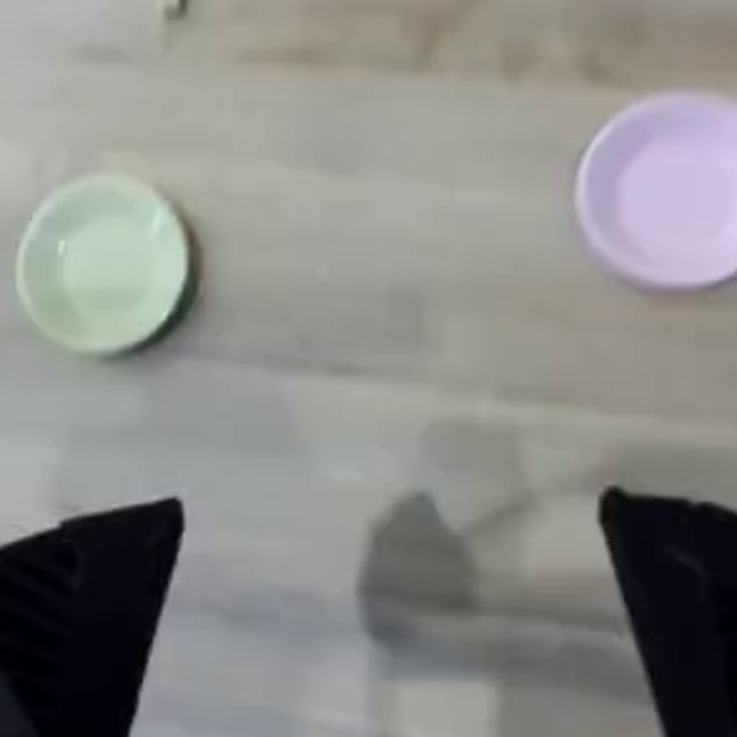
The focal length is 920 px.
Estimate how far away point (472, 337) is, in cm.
37.9
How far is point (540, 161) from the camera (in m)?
0.379
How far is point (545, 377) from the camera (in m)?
0.373
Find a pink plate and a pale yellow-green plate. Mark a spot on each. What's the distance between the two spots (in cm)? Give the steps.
Pink plate: pixel (683, 186), depth ~ 36.4 cm
Pale yellow-green plate: pixel (104, 251), depth ~ 40.5 cm
Offset across the image ~ 24.3 cm
Depth offset = 40.5 - 36.4 = 4.1 cm
Distance = sqrt(offset across the image**2 + depth offset**2) = sqrt(24.3**2 + 4.1**2) = 24.6 cm
